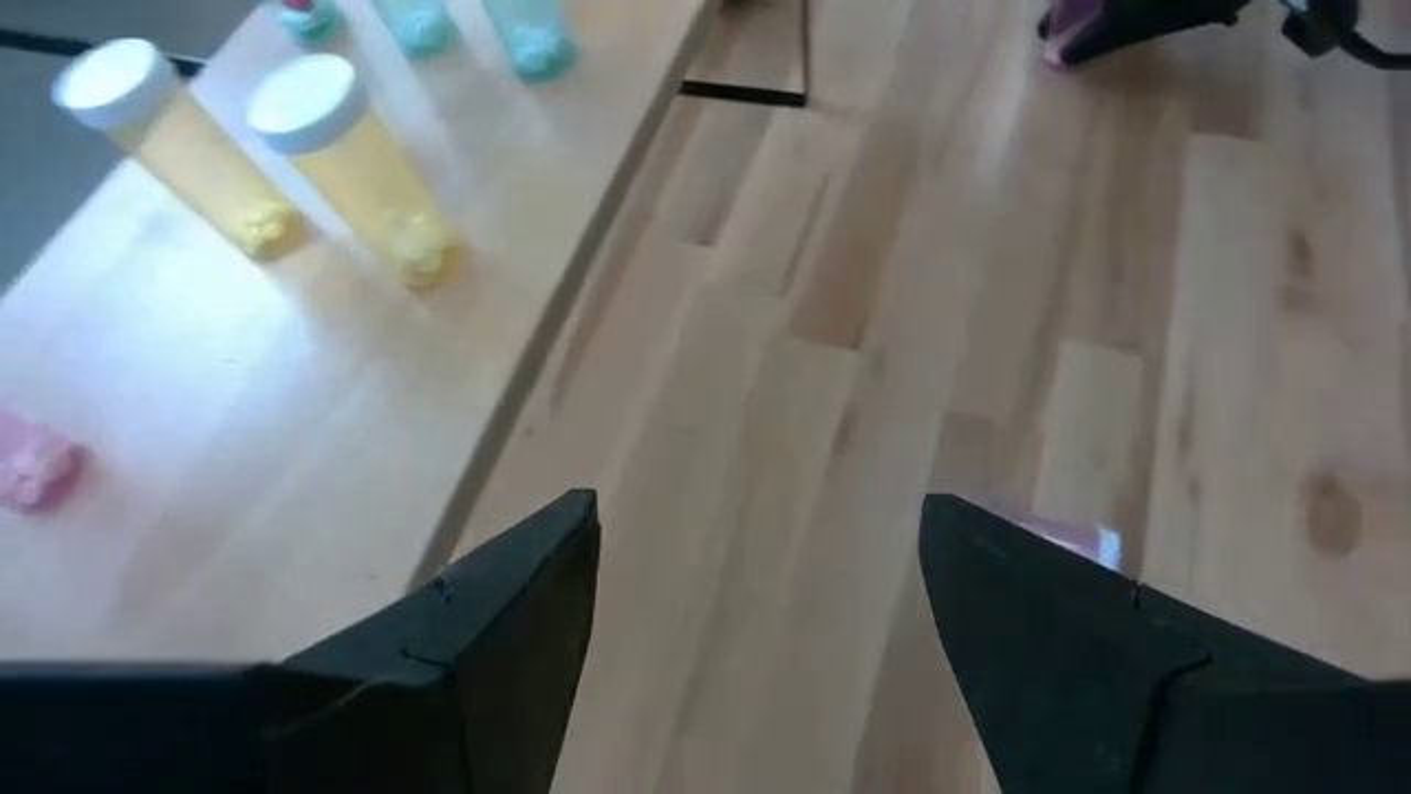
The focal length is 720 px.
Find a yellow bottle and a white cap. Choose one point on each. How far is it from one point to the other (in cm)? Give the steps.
Yellow bottle: at (120, 89), depth ≈ 18.0 cm
White cap: at (311, 95), depth ≈ 16.3 cm
Difference in the image plane ≈ 5.9 cm
Depth difference = 18.0 - 16.3 = 1.7 cm
Distance = √(difference in the image plane² + depth difference²) = √(5.9² + 1.7²) = 6.1 cm
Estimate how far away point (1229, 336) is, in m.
0.320
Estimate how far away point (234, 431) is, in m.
0.200
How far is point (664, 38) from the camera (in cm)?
24.8
